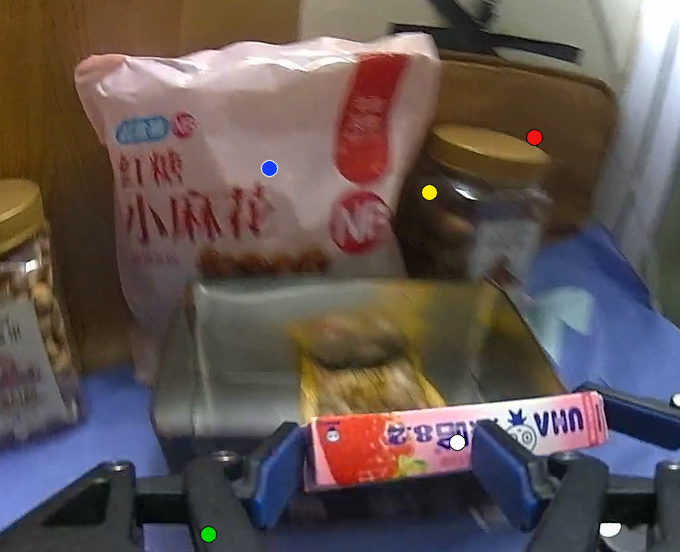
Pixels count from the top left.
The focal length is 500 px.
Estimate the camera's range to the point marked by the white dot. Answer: 5.7 in
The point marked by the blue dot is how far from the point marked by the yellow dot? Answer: 5.2 in
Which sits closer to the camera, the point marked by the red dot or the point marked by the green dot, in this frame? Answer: the point marked by the green dot
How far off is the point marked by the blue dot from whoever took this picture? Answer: 11.8 in
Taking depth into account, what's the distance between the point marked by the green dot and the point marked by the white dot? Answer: 3.8 in
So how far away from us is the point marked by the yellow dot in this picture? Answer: 14.6 in
